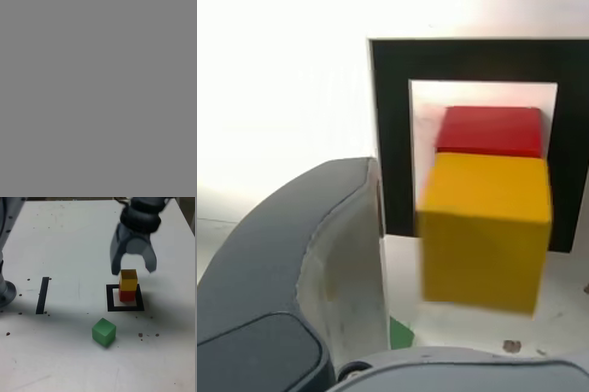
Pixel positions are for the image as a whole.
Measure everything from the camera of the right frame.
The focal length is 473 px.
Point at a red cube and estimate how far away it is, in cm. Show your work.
Pixel: (491, 133)
Edges: (440, 127), (545, 133)
Size in pixels = √((545 − 440)² + (133 − 127)²) = 105 px
Actual size ≈ 4.1 cm
Depth = focal length × actual size / size in pixels = 473 × 4.1 / 105 = 18.5 cm
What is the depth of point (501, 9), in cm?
18.2
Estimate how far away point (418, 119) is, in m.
0.22
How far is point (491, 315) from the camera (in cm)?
27.6
